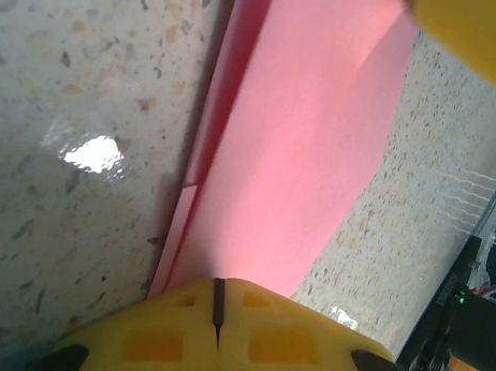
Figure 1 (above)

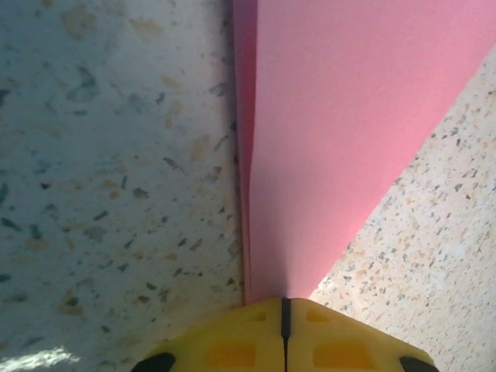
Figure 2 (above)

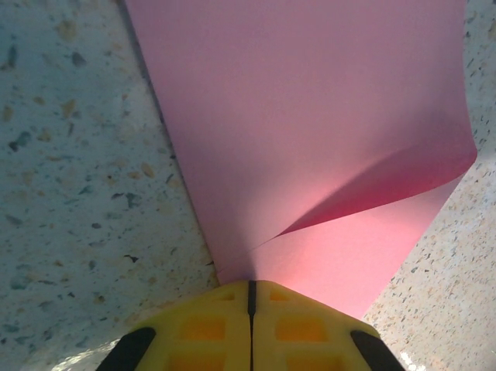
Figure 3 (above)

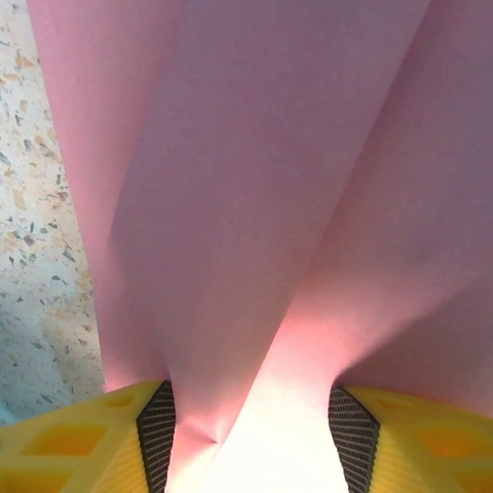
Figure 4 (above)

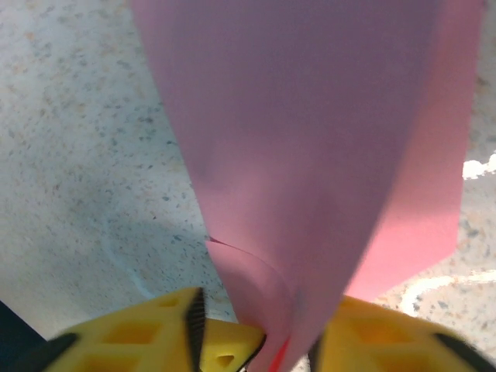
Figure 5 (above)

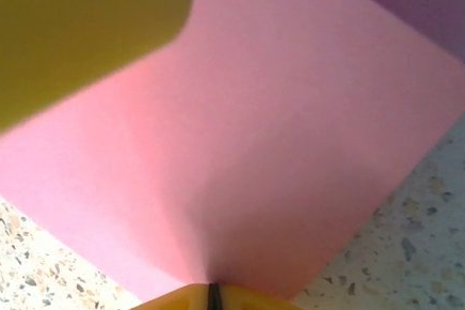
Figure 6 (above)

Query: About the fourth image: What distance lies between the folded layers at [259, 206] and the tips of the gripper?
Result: approx. 47 millimeters
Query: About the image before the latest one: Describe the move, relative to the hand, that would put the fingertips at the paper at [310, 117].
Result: right 17 millimeters, up 51 millimeters, forward 24 millimeters
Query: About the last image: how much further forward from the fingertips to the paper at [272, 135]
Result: approx. 6 millimeters
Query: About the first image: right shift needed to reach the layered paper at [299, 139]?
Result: yes
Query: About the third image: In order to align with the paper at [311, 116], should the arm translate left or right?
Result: right
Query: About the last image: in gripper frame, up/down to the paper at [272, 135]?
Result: up 39 millimeters
